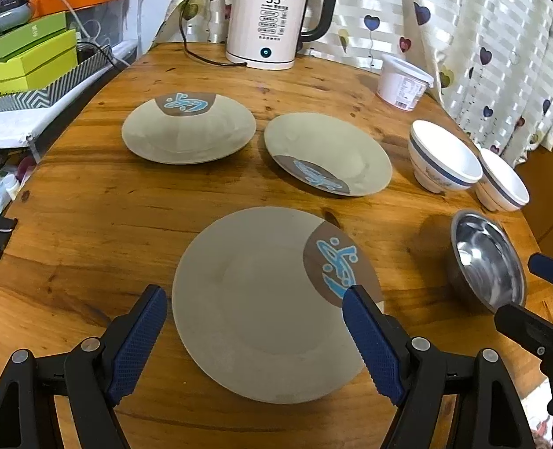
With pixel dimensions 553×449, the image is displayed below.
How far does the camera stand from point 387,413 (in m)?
0.147

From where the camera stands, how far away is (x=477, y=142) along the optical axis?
2.793ft

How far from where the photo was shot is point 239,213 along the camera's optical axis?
0.214 m

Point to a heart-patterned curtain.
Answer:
(474,9)

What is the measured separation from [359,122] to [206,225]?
29.8cm

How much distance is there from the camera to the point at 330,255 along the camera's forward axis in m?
0.212

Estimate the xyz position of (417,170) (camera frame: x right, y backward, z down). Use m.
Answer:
(0.176, -0.297, -0.065)

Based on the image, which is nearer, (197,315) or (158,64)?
(197,315)

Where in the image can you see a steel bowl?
(486, 261)

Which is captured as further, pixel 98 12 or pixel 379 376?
pixel 98 12

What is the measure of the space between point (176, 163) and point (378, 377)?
0.225 meters

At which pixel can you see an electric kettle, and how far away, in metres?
(271, 14), 0.376 metres

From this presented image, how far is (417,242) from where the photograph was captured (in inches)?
9.92

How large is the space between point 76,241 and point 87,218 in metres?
0.025

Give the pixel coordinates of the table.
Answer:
(87, 230)

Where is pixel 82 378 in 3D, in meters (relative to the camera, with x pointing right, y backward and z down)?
(-0.051, -0.050, 0.043)

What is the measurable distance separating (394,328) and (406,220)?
0.214 meters

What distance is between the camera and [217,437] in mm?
123

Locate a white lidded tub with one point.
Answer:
(404, 83)

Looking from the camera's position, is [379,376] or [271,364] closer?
[379,376]

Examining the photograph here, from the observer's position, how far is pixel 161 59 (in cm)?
43.8

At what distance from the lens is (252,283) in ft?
0.620
